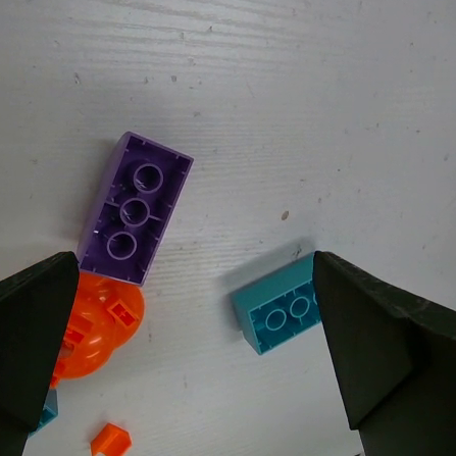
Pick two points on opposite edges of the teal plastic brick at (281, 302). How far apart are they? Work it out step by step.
Real size ≈ 3.7 cm
Opposite edges: (268, 276), (298, 334)
Size in pixels = sqrt((298 - 268)^2 + (334 - 276)^2) = 65 px
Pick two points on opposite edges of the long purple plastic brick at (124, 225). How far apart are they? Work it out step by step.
Real size ≈ 6.3 cm
Opposite edges: (105, 276), (157, 144)
Size in pixels = sqrt((157 - 105)^2 + (276 - 144)^2) = 142 px
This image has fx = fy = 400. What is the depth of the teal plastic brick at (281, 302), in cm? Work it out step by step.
Distance from the camera = focal length * real size / size in pixels = 400 * 3.7 / 65 = 22.8 cm
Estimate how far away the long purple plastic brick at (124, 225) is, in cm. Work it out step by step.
Distance from the camera = focal length * real size / size in pixels = 400 * 6.3 / 142 = 17.7 cm
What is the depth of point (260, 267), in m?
0.234
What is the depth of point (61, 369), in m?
0.182
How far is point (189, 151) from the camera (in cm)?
19.9
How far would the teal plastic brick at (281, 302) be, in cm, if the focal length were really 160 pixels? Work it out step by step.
Distance from the camera = focal length * real size / size in pixels = 160 * 3.7 / 65 = 9.1 cm
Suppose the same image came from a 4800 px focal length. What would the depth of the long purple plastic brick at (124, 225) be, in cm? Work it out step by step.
Distance from the camera = focal length * real size / size in pixels = 4800 * 6.3 / 142 = 213.0 cm
